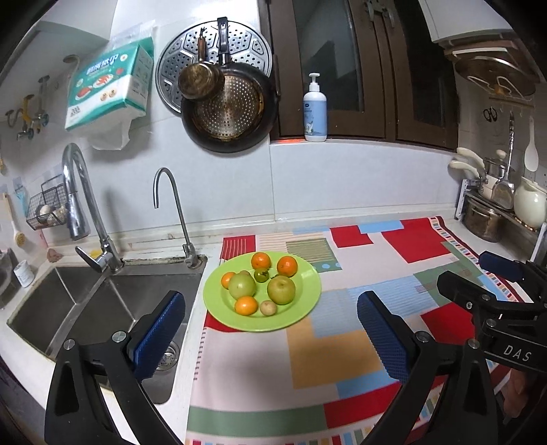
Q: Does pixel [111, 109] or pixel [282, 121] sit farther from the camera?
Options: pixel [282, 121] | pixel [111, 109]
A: pixel [282, 121]
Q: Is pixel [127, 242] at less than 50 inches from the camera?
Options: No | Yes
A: Yes
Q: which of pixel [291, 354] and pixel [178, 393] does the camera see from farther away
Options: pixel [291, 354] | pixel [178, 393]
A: pixel [291, 354]
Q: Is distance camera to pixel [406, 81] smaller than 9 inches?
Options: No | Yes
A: No
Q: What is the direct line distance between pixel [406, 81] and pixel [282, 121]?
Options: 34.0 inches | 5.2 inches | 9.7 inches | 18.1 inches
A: 18.1 inches
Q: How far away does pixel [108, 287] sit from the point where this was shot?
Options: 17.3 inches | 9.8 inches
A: 17.3 inches
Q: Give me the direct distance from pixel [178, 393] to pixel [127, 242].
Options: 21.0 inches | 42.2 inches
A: 21.0 inches
